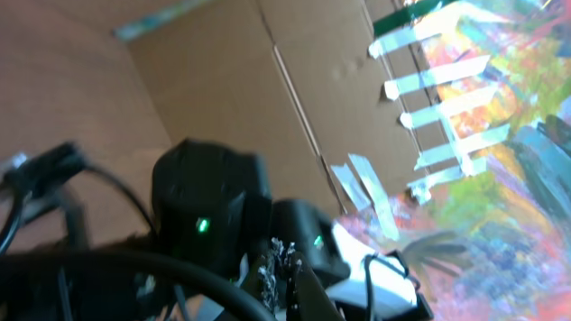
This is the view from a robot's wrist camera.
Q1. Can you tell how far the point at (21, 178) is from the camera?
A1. about 0.170 m

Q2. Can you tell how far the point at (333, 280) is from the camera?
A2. about 0.248 m

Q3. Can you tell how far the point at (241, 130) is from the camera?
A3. about 0.977 m

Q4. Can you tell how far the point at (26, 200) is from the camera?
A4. about 0.169 m

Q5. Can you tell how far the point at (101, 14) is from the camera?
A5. about 0.789 m

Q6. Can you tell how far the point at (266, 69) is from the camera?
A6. about 0.952 m

